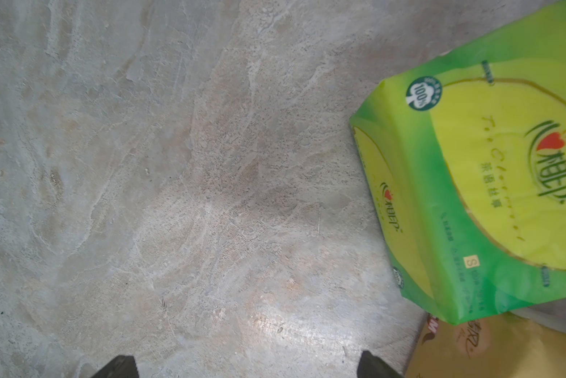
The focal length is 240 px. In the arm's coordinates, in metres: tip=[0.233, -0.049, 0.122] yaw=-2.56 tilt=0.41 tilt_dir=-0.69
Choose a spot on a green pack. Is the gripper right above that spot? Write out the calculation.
Green pack: at (478, 132)
Where the gripper would land: (266, 277)
Gap right in the image ≈ 0.106 m
Gap up in the image ≈ 0.090 m
Image right, in the arm's axes = (cos(yaw), sin(yaw)) = (cos(-2.56), sin(-2.56)) = (-0.836, -0.549)
Image up, in the arm's axes = (-sin(yaw), cos(yaw)) = (0.549, -0.836)
Move = gap right * image right + gap up * image up = 0.106 * (-0.836, -0.549) + 0.090 * (0.549, -0.836) = (-0.039, -0.133) m
Goal = tip + move = (0.233, -0.049) + (-0.039, -0.133) = (0.194, -0.182) m
Distance to move = sqrt((-0.039)^2 + (-0.133)^2) = 0.139 m
Lined up (within 0.02 m)? 0.139 >= 0.02, so no
